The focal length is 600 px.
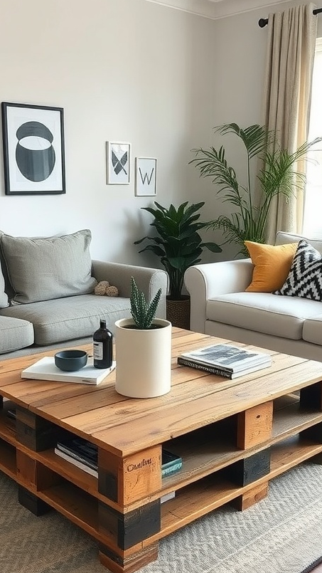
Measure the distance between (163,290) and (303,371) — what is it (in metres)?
1.61

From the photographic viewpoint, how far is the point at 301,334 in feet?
11.1

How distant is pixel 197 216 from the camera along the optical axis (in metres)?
4.60

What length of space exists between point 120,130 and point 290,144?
1.28 metres

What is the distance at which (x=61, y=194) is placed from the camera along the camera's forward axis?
4.17m

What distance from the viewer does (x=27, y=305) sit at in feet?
11.6

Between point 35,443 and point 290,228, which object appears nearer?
point 35,443

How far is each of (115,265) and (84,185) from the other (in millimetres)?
742

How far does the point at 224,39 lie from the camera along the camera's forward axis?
16.4 ft

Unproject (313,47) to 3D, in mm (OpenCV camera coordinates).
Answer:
(1106, -1736, 4293)

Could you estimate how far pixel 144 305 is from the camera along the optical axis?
6.80 ft

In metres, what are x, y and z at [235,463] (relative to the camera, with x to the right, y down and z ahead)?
(0.26, 0.61, 2.07)

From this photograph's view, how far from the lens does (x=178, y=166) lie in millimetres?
4990

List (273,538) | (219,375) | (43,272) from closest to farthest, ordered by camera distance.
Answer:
1. (273,538)
2. (219,375)
3. (43,272)

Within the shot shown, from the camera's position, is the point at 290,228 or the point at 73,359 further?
the point at 290,228

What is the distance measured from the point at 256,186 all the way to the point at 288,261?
3.47 ft

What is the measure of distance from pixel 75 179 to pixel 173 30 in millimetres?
1546

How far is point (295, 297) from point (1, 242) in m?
1.88

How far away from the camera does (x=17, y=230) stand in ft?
13.0

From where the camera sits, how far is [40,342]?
320 centimetres

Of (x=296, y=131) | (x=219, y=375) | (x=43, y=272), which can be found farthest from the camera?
(x=296, y=131)

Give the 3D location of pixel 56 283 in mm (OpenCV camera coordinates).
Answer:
(-651, -18, 3695)

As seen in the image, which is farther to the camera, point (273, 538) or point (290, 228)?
point (290, 228)
